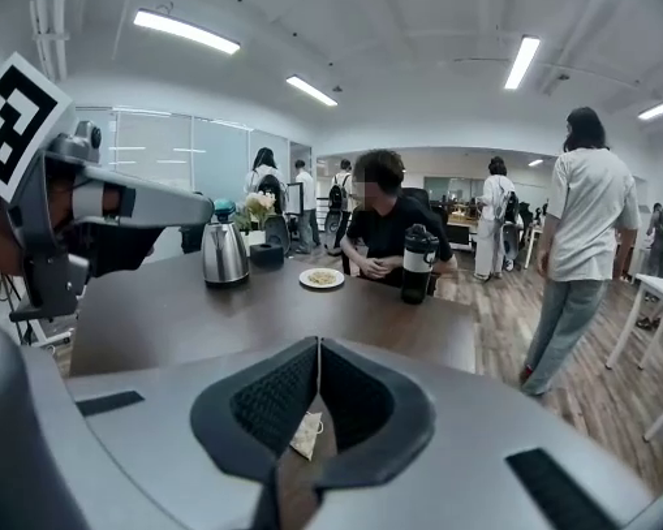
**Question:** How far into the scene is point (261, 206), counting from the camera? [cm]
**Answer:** Roughly 89.3 cm.

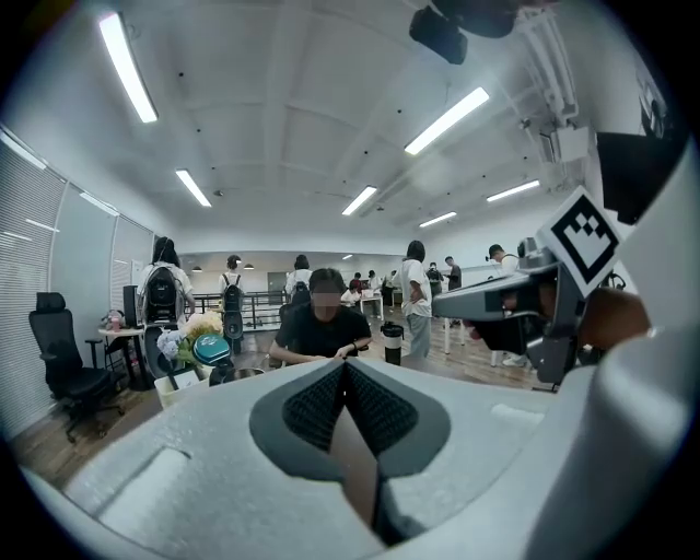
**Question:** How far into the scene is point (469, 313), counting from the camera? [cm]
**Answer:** Roughly 13.8 cm.

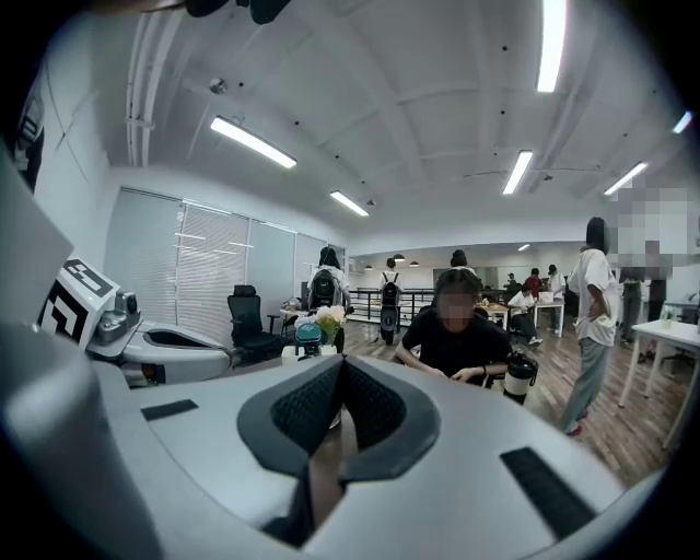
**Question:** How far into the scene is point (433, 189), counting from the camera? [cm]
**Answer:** Roughly 373.6 cm.

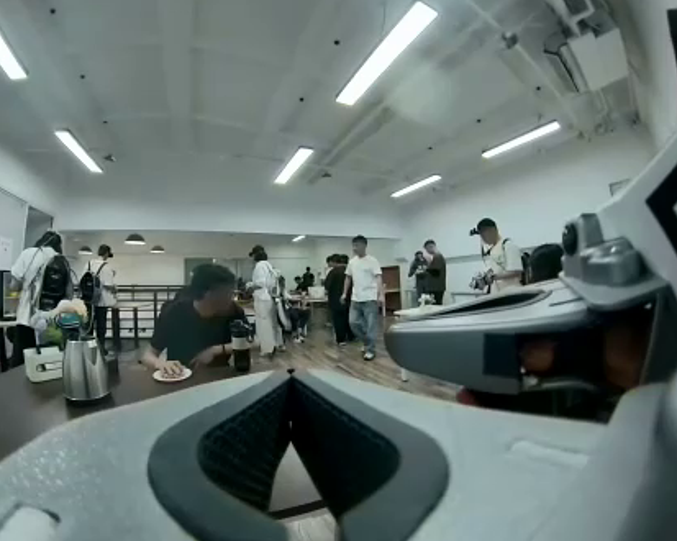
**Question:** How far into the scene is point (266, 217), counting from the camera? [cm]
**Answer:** Roughly 508.2 cm.

